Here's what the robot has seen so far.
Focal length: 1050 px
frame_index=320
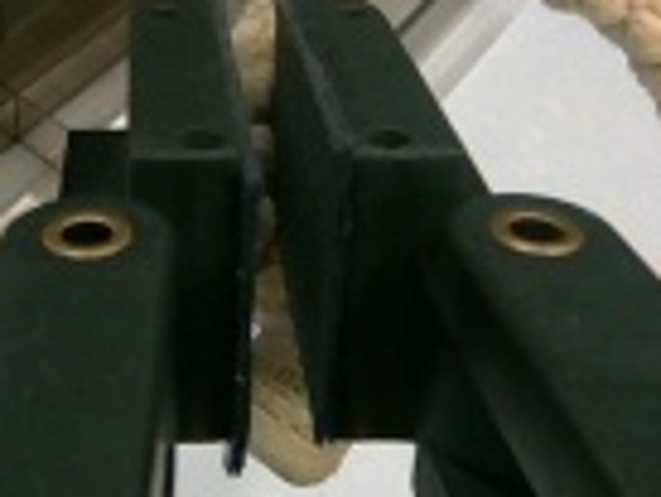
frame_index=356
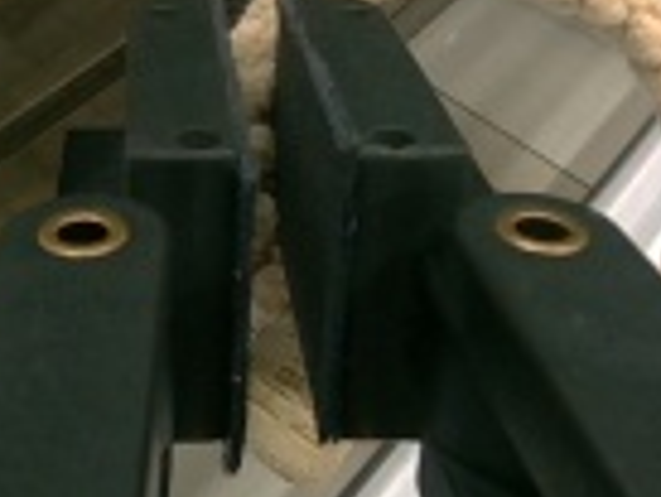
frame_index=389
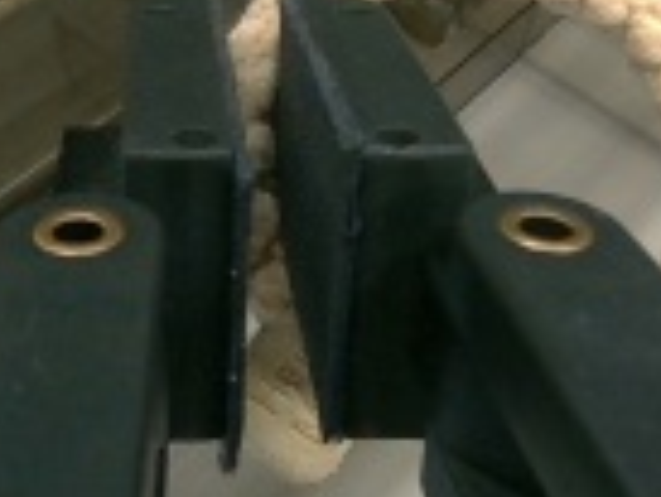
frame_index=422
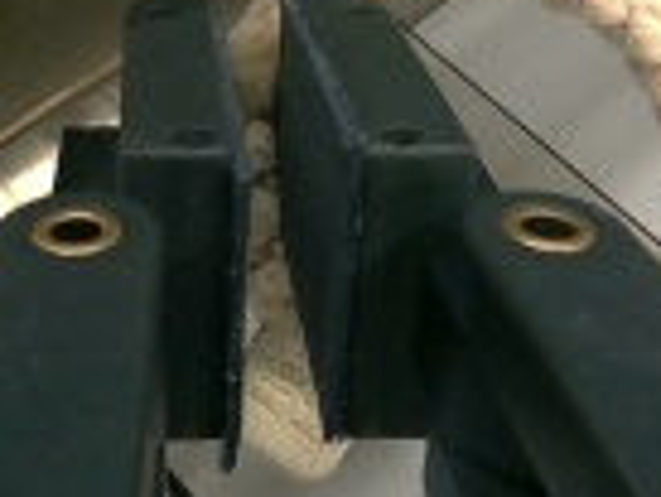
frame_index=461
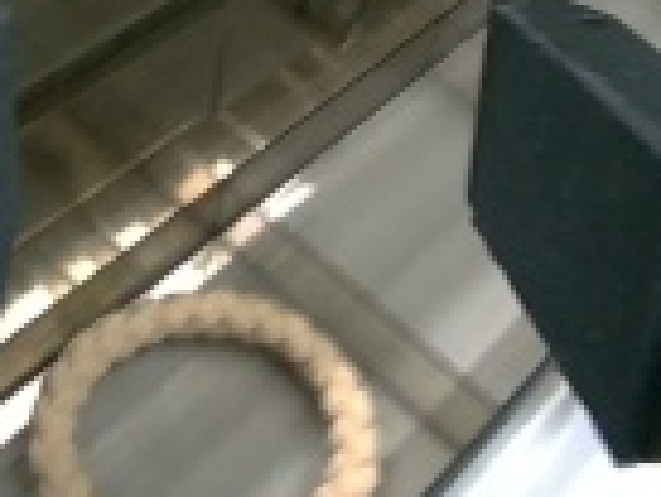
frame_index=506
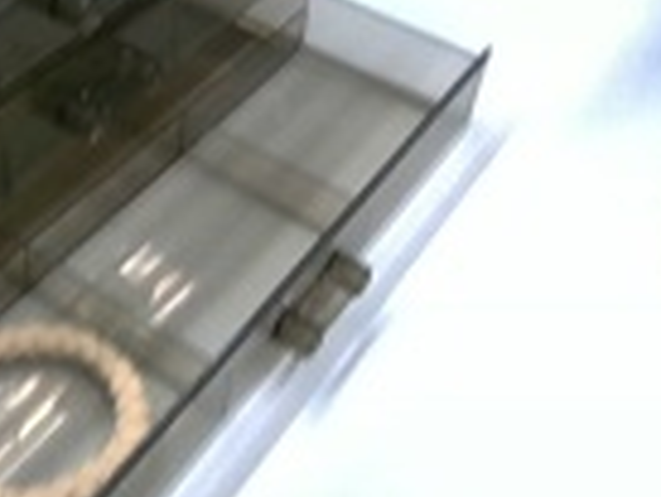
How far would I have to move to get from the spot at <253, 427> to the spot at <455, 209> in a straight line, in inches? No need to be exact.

4 inches

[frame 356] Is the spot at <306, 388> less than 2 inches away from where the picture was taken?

no

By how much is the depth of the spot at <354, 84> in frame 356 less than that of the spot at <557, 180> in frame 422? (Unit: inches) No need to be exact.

4 inches

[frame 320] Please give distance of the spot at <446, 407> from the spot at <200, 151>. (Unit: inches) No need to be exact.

1 inch

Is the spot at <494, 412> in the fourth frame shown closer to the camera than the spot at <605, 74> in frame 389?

yes

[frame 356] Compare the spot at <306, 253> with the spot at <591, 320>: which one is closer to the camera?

the spot at <591, 320>

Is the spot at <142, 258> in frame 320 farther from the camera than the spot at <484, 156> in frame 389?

no

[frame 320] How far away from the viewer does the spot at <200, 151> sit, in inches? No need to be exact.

3 inches

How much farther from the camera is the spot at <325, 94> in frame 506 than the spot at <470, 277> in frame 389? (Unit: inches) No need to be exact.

12 inches

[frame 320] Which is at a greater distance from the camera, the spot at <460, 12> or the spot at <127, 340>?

the spot at <460, 12>

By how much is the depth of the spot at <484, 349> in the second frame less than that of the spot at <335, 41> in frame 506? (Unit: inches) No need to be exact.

12 inches

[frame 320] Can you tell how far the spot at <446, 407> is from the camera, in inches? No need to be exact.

3 inches

